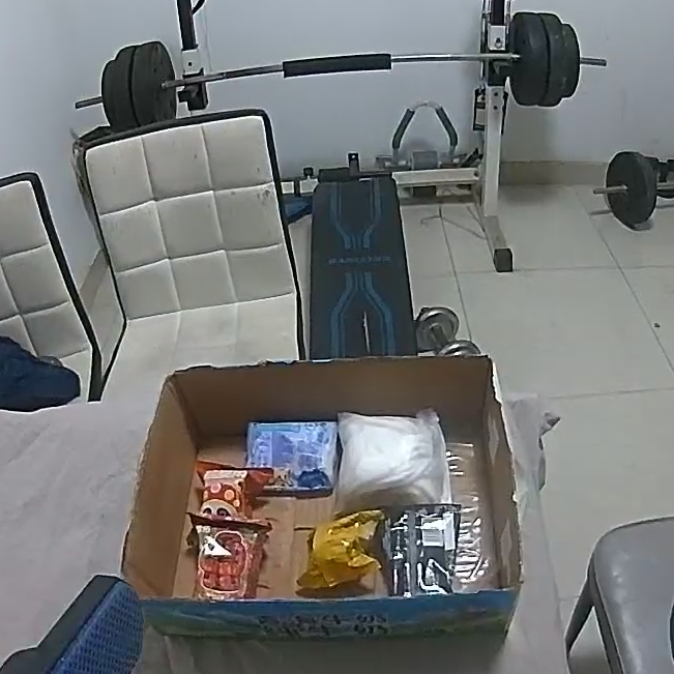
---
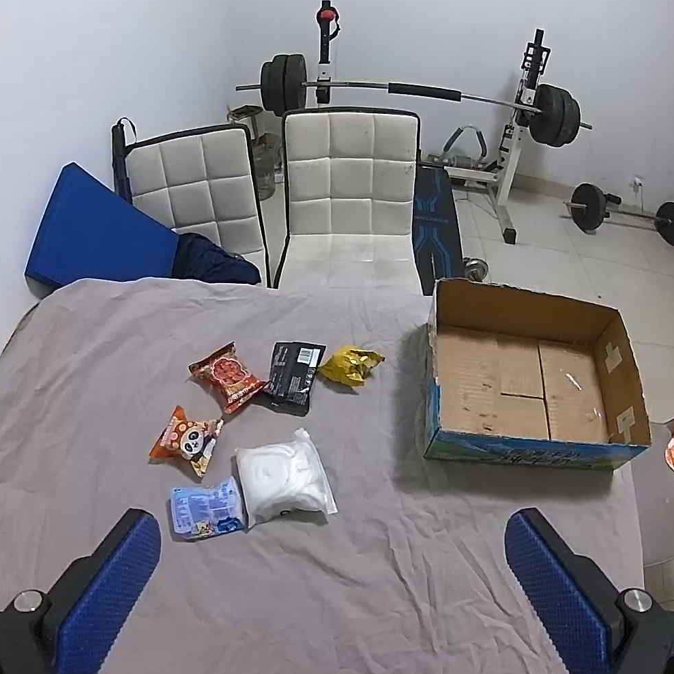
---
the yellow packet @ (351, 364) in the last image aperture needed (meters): 0.062
